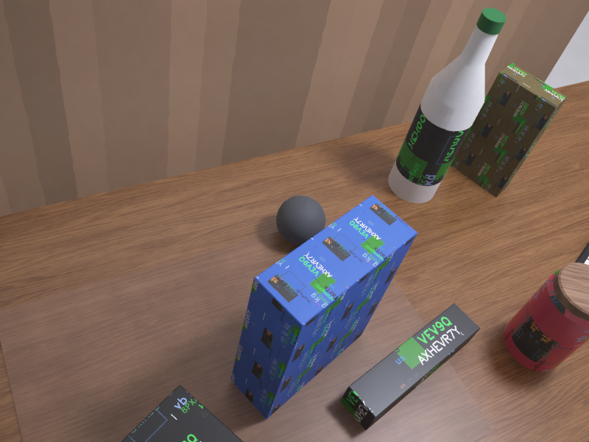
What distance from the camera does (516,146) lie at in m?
0.888

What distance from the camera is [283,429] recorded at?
0.665 meters

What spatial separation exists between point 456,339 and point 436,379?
5.5 cm

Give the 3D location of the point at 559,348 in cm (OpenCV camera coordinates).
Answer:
(31.5, 15.2, 71.8)

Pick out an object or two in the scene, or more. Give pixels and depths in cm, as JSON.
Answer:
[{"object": "bottle", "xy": [445, 116], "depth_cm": 79.1}, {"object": "ball", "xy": [300, 219], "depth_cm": 78.0}, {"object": "box", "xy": [506, 128], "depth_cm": 88.3}]

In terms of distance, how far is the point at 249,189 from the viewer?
878 millimetres

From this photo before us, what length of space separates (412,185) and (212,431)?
544 millimetres

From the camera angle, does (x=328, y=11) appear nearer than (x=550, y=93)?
No

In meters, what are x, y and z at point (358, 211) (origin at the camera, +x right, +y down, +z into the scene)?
(0.063, -0.010, 0.598)

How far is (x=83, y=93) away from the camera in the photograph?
0.908m

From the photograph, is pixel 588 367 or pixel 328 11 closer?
pixel 588 367

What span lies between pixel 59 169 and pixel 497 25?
707 mm

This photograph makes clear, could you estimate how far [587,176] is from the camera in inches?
40.72

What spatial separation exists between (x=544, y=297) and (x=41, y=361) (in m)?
0.575

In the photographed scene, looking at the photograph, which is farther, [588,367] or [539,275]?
[539,275]

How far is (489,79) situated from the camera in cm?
138.8

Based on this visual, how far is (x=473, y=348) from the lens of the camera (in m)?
0.776

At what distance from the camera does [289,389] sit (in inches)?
25.59
